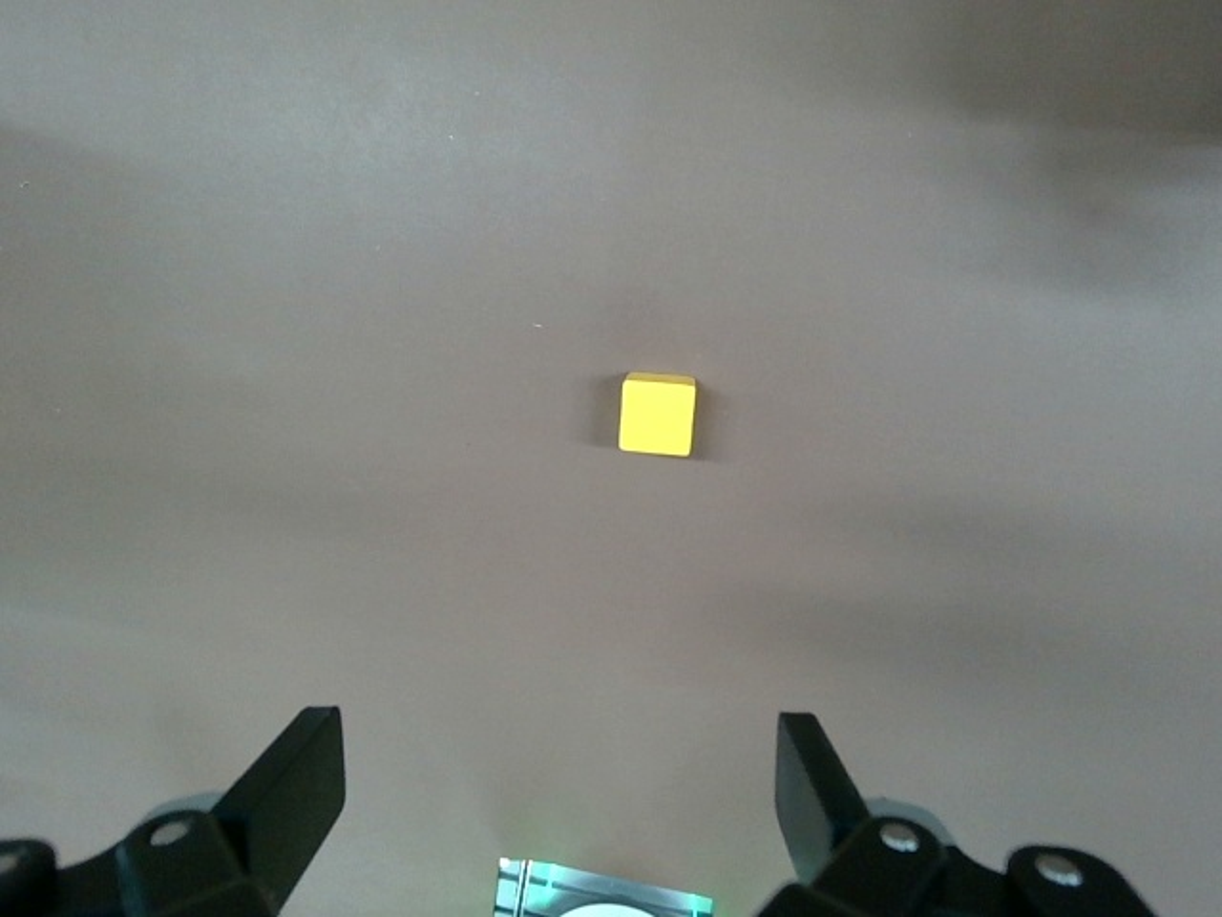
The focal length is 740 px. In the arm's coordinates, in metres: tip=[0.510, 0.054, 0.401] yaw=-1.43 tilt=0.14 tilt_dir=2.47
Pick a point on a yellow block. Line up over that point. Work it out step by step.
Yellow block: at (659, 402)
Going straight down, the gripper lands at: (648, 437)
Offset right in the picture ≈ 0.008 m
Offset up in the picture ≈ 0.024 m
Picture right, in the arm's axes = (cos(yaw), sin(yaw)) = (cos(-1.43), sin(-1.43)) = (0.140, -0.990)
Picture up, in the arm's axes = (-sin(yaw), cos(yaw)) = (0.990, 0.140)
Move = offset right × picture right + offset up × picture up = 0.008 × (0.140, -0.990) + 0.024 × (0.990, 0.140) = (0.025, -0.005) m
Target = tip + move = (0.510, 0.054) + (0.025, -0.005) = (0.535, 0.049) m
Distance to move = √(0.025² + (-0.005)²) = 0.025 m
Lined up already (within 0.02 m)? 0.025 ≥ 0.02, so no
